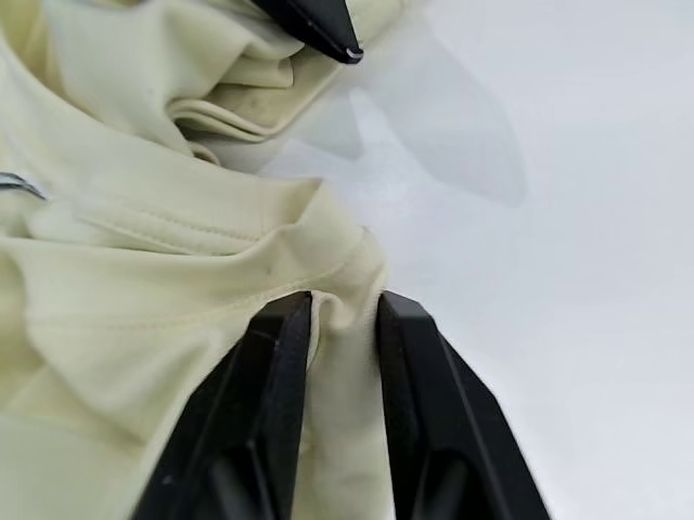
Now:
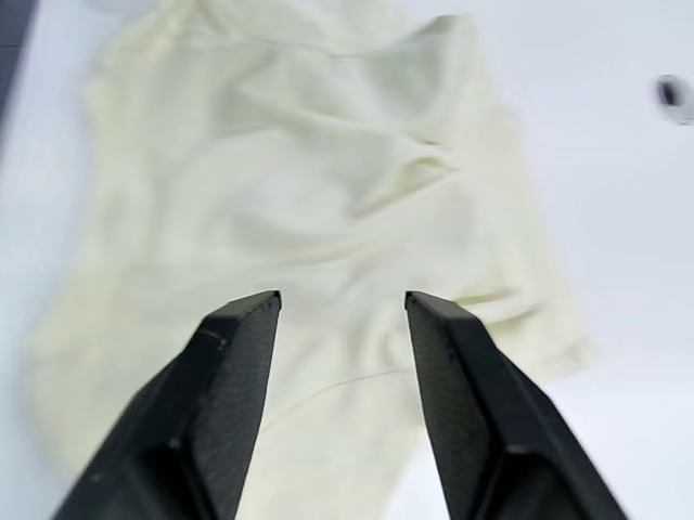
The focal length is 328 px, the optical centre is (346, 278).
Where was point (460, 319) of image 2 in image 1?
on the gripper
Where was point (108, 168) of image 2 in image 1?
out of view
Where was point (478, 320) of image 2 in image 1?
on the gripper
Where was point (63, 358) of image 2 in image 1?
out of view
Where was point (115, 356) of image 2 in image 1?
out of view
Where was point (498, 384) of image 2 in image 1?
on the gripper
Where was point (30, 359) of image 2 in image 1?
out of view
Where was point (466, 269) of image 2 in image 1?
hidden
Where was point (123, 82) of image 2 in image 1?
out of view
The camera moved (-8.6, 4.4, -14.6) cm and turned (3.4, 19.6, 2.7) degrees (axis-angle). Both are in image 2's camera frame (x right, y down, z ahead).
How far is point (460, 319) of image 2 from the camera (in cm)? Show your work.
Same point in image 1: it moves with the camera, so can't triangulate
Estimated depth ~ 7.3 cm
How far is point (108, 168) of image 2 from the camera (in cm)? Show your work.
Same point in image 1: out of view, so can't triangulate
Estimated depth ~ 20.6 cm
